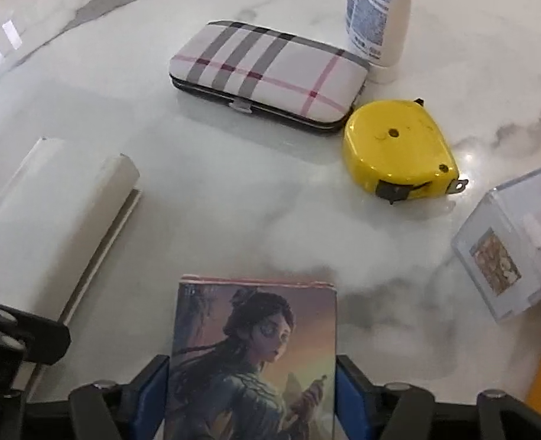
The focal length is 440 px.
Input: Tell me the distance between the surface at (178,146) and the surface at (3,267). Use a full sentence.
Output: The straight-line distance between the surface at (178,146) and the surface at (3,267) is 4.3 inches.
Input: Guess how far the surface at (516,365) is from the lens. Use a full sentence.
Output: From the viewpoint of this photo, the surface at (516,365) is 6.6 inches away.
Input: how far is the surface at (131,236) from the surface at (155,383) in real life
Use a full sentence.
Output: The real-world distance between the surface at (155,383) and the surface at (131,236) is approximately 4.2 inches.
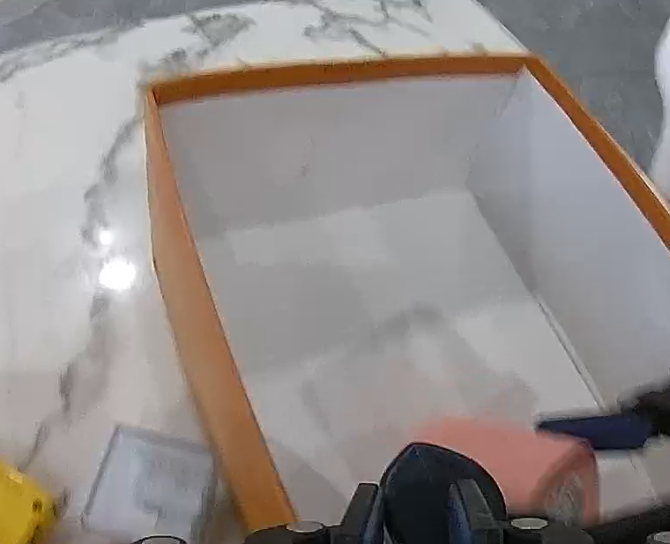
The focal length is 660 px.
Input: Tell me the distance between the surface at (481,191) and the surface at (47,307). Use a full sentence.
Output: The straight-line distance between the surface at (481,191) and the surface at (47,307) is 10.6 inches.
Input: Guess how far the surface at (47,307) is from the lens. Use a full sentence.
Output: From the viewpoint of this photo, the surface at (47,307) is 12.5 inches away.
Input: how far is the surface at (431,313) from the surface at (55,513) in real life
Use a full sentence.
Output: The real-world distance between the surface at (55,513) and the surface at (431,313) is approximately 8.5 inches.
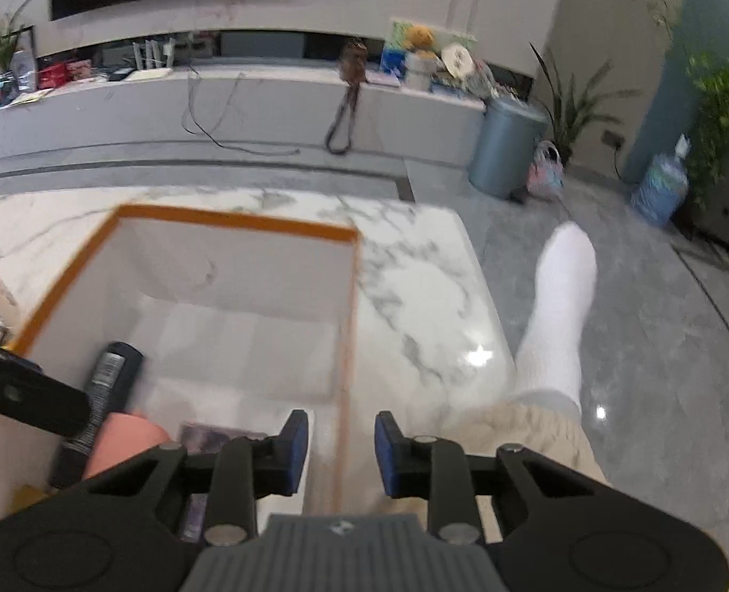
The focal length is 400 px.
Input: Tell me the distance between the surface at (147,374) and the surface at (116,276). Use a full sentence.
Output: The straight-line distance between the surface at (147,374) and the surface at (116,276) is 3.7 inches.
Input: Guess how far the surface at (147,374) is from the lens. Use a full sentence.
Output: From the viewpoint of this photo, the surface at (147,374) is 12.1 inches away.
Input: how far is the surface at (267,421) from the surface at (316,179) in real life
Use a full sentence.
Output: The real-world distance between the surface at (316,179) and the surface at (267,421) is approximately 49.2 inches.
